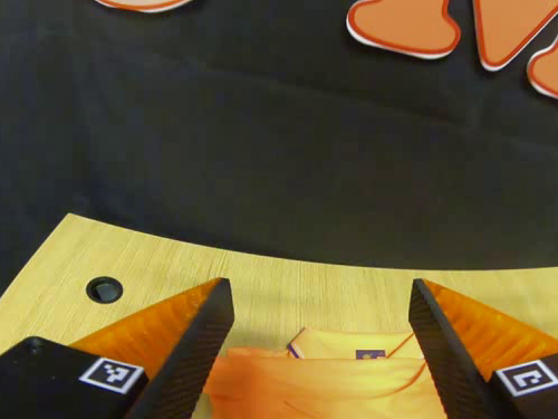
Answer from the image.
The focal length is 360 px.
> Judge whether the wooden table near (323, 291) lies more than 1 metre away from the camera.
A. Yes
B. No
B
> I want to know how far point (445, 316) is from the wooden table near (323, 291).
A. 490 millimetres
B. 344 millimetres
A
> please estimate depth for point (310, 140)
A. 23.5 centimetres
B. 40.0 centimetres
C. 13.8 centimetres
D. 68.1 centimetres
B
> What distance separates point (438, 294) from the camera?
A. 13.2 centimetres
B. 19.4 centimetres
A
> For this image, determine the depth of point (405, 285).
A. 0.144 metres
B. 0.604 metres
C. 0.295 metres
B
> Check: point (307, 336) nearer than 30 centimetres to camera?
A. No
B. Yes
A
